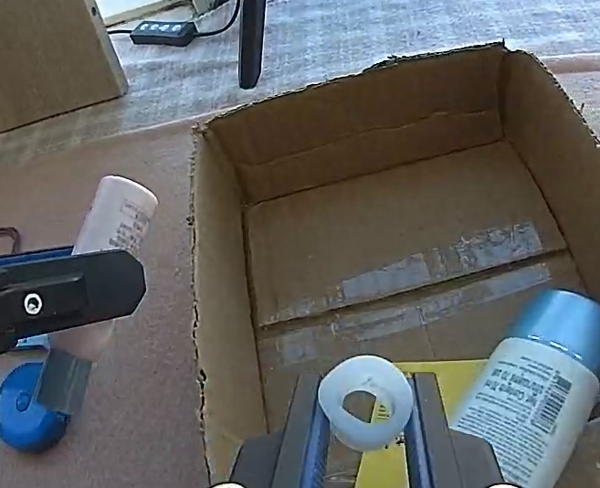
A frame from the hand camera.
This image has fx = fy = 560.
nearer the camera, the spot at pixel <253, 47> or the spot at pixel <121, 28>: the spot at pixel <253, 47>
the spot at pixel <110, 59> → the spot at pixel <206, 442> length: 0.34 metres
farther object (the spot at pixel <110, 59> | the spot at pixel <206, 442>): the spot at pixel <110, 59>
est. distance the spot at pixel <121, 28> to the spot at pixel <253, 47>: 0.20 metres
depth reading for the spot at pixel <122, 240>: 0.16 metres
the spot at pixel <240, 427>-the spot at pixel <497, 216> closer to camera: the spot at pixel <240, 427>
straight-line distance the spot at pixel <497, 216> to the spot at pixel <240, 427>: 0.16 metres
